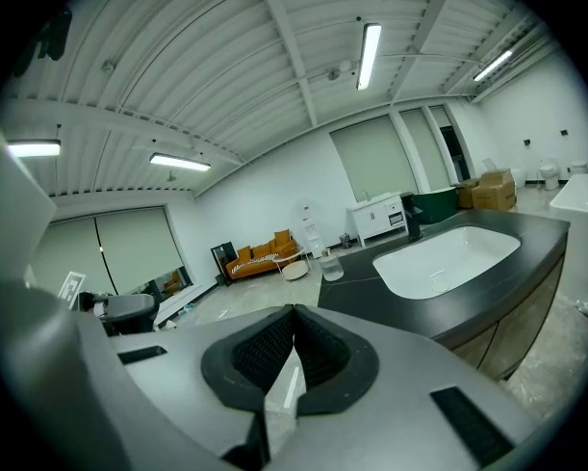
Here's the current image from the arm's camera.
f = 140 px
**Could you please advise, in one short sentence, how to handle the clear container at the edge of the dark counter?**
Grip it gently around its sides and keep it upright so it doesn't tip off the edge.

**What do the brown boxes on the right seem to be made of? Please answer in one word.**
Cardboard

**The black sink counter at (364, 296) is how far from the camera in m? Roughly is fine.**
0.4 m

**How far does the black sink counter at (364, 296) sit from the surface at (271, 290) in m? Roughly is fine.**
2.3 m

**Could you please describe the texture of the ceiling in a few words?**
Ridged, with long parallel lines

